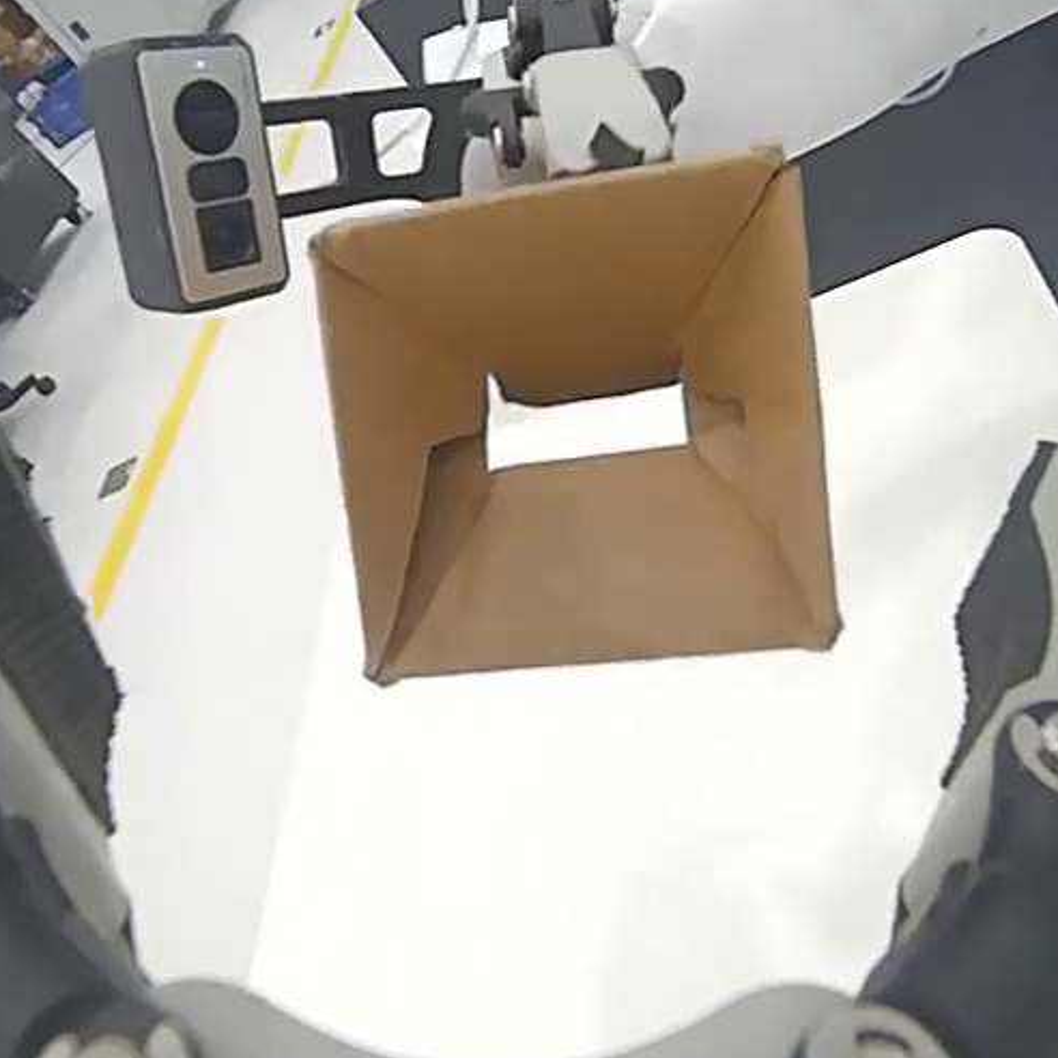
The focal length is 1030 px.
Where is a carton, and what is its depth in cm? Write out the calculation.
Position in the image: (581, 564)
Edge pixels: (335, 445), (819, 396)
Size in pixels = sqrt((819 - 335)^2 + (445 - 396)^2) = 486 px
True size: about 7.8 cm
Distance = focal length * true size / size in pixels = 1030 * 7.8 / 486 = 16.5 cm
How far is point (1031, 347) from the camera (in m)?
0.630
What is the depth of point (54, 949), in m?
0.069
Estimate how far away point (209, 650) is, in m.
2.027
